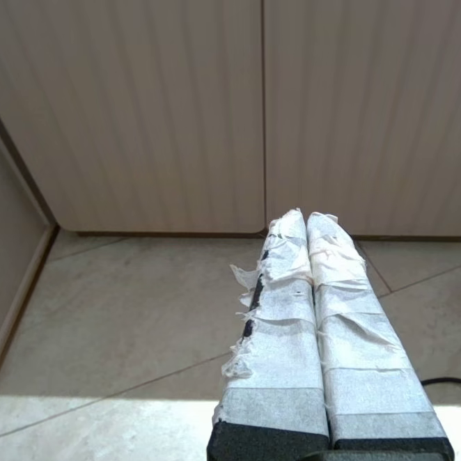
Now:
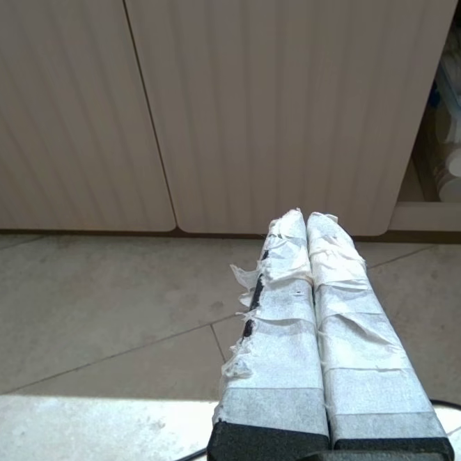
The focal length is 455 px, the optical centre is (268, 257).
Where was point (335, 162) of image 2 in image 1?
[438, 163]
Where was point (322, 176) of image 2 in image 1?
[422, 177]
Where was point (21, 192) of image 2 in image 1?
[114, 194]
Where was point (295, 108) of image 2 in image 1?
[411, 109]
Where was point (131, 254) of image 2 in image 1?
[216, 256]
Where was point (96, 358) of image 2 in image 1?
[196, 361]
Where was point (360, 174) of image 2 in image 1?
[460, 174]
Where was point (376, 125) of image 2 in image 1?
out of view
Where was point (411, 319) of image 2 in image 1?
out of view
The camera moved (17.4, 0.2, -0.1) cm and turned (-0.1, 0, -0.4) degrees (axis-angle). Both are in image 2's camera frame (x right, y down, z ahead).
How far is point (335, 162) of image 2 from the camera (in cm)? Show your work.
Same point in image 1: (438, 163)
Lens distortion: small
Corrected for the turn = (438, 163) rotated by (0.1, 0, 0.4) degrees = (439, 163)
Disparity in x = 439 - 335 = 104 px
Pixels from centre = 439 - 268 = 171 px
Depth = (focal length · move right - pixels from centre · move ahead) / disparity = (455 · 17.4 - 171 · (-0.1)) / 104 = (7917 - (-17.1)) / 104 = 7934.1 / 104 = 76.3 cm
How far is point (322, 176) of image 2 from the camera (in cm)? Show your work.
Same point in image 1: (422, 177)
Lens distortion: small
Corrected for the turn = (422, 177) rotated by (0.1, 0, 0.4) degrees = (423, 177)
Disparity in x = 423 - 322 = 101 px
Pixels from centre = 423 - 268 = 155 px
Depth = (focal length · move right - pixels from centre · move ahead) / disparity = (455 · 17.4 - 155 · (-0.1)) / 101 = (7917 - (-15.5)) / 101 = 7932.5 / 101 = 78.5 cm
